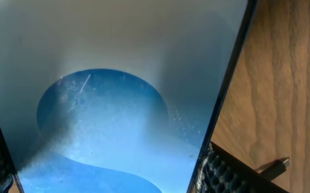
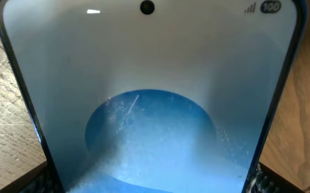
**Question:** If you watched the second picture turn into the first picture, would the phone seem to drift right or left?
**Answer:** left

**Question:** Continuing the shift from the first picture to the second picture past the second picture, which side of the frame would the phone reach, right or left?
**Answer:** right

